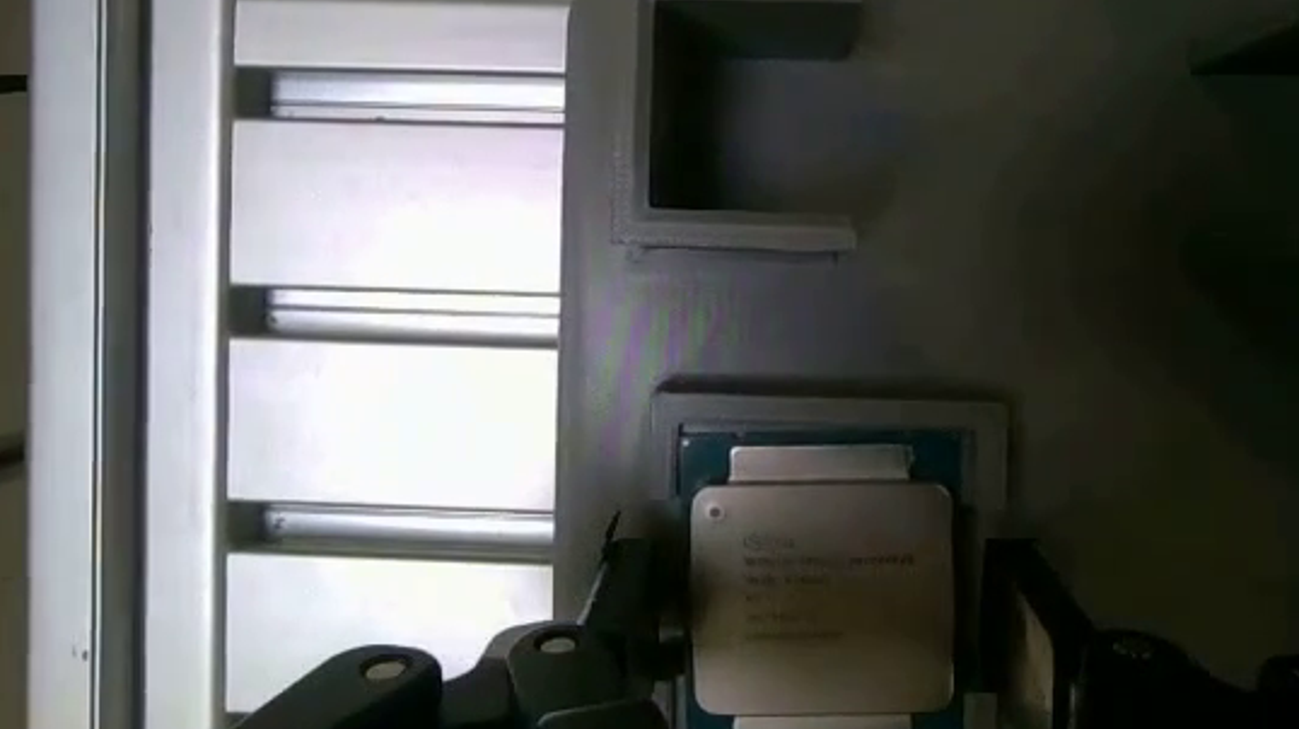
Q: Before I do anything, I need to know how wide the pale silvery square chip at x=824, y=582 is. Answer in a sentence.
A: The span of the pale silvery square chip at x=824, y=582 from edge to edge is 0.042 m.
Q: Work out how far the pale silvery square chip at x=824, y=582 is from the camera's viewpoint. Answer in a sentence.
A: The distance between the lens and the pale silvery square chip at x=824, y=582 is 0.151 m.
